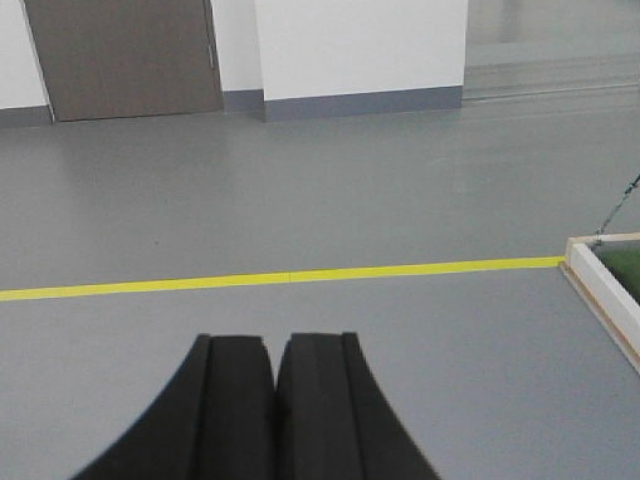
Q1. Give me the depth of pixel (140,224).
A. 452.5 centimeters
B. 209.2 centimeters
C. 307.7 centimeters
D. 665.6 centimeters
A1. B. 209.2 centimeters

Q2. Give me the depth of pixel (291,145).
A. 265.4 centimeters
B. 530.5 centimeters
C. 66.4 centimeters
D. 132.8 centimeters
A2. A. 265.4 centimeters

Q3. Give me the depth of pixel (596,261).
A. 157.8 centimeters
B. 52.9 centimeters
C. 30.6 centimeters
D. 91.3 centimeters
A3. A. 157.8 centimeters

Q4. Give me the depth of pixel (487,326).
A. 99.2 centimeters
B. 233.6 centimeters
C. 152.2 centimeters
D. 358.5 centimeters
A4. C. 152.2 centimeters

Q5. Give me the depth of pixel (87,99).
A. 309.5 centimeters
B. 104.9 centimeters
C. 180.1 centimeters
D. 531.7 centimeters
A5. A. 309.5 centimeters

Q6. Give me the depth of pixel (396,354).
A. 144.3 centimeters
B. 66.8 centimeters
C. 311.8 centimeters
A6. A. 144.3 centimeters

